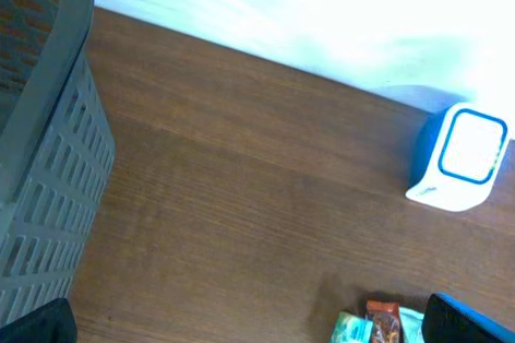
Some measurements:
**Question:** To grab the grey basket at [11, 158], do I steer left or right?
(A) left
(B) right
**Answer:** (A)

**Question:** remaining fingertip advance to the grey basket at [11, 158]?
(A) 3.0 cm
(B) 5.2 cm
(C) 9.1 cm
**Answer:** (C)

